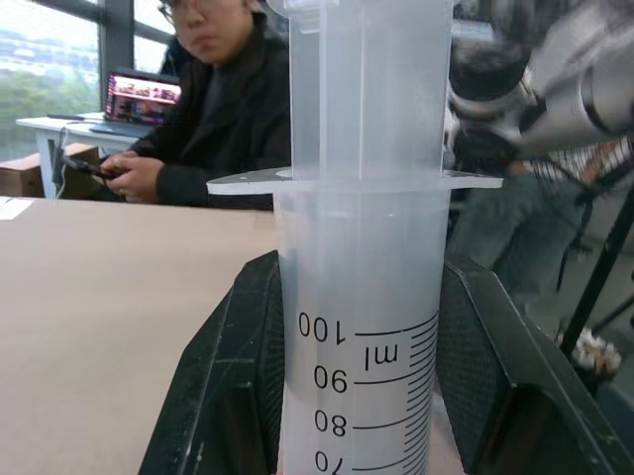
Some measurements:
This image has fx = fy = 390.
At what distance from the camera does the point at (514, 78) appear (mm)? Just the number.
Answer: 275
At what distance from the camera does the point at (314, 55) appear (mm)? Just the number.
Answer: 73
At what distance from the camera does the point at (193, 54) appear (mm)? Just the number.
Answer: 811
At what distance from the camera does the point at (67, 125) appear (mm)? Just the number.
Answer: 1189
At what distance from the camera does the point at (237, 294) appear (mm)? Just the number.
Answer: 77
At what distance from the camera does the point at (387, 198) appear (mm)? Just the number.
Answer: 72
